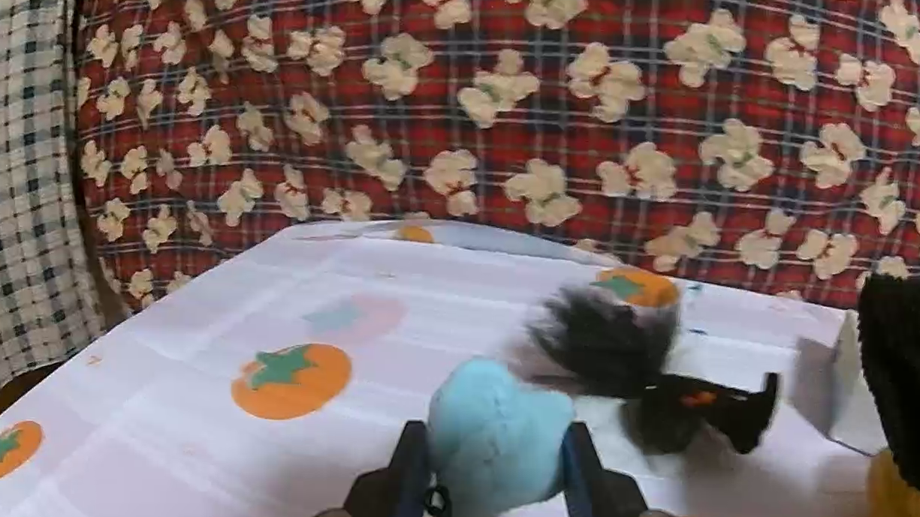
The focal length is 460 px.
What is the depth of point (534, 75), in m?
0.390
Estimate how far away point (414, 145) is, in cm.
46.1
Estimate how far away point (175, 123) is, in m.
0.523
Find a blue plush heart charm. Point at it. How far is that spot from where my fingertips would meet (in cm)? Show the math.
Where the fingertips would meet: pixel (493, 440), depth ~ 13.1 cm
Blue plush heart charm: pixel (497, 431), depth ~ 11.1 cm
Ahead = object depth - fingertip depth = 11.1 - 13.1 = -2.0 cm
Right of the fingertips ~ 0.1 cm
Down from the fingertips ~ -0.7 cm
Distance = sqrt(ahead**2 + right**2 + down**2) = sqrt((-2.0)**2 + 0.1**2 + (-0.7)**2) = 2.1 cm
